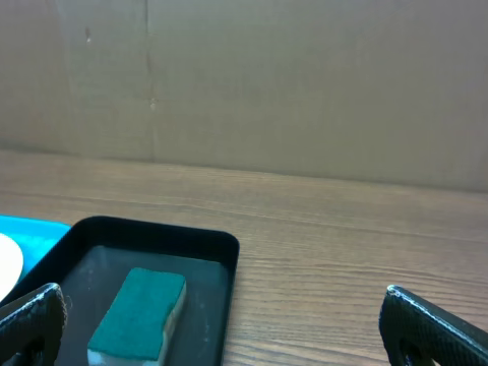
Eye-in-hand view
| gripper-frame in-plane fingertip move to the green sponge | left by 0.07 m, then down by 0.14 m |
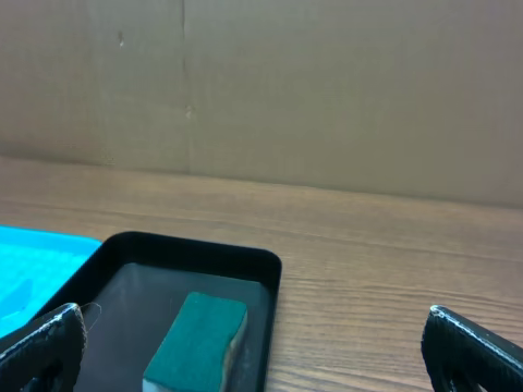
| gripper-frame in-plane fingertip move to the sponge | left by 0.04 m, then down by 0.15 m |
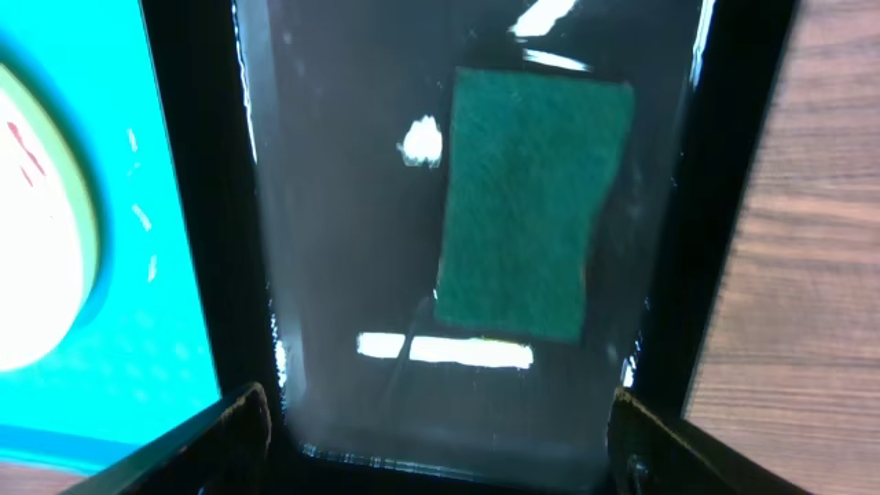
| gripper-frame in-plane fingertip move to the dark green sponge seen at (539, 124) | right by 0.04 m, then up by 0.04 m |
